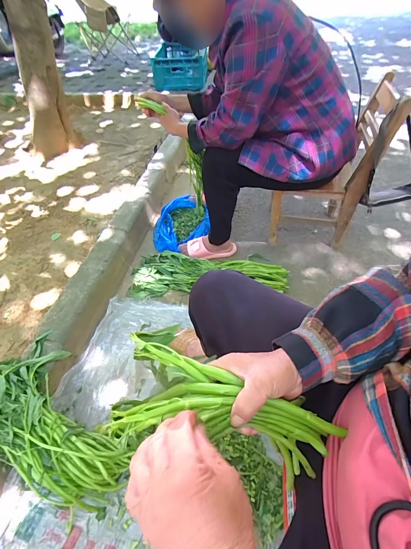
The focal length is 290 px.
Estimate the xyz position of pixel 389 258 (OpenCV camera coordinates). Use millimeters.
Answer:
(754, -67, 1177)

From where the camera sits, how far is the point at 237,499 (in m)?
0.211

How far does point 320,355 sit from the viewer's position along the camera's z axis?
308 millimetres

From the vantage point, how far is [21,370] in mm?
731

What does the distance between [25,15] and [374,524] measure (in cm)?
214.1

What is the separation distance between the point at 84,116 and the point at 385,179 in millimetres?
2063

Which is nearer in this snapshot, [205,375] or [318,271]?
[205,375]

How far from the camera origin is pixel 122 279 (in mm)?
1143

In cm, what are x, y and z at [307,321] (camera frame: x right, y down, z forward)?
(12.9, 5.9, 36.3)

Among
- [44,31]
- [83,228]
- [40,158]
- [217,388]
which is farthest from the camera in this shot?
[40,158]

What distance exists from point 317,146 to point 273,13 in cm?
33.8

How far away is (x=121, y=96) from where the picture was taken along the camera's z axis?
7.472 ft

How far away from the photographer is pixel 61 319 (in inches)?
33.92

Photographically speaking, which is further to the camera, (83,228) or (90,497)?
(83,228)

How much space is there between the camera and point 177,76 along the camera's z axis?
240.8 centimetres

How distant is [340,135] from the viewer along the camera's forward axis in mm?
839

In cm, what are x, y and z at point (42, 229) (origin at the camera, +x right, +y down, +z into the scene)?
(-76.1, -20.8, 134.7)

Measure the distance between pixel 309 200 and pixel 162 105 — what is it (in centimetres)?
77.8

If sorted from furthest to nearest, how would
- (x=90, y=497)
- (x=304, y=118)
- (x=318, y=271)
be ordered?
(x=318, y=271) → (x=304, y=118) → (x=90, y=497)

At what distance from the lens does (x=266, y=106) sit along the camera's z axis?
2.545ft

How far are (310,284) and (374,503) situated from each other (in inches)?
35.28

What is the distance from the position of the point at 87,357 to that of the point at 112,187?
1035 millimetres

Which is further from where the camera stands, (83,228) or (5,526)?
(83,228)
